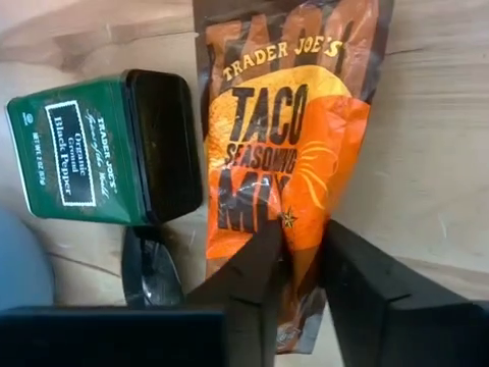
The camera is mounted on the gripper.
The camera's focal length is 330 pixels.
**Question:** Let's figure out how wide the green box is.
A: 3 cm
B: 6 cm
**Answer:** B

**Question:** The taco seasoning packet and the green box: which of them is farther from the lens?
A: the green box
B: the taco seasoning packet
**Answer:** A

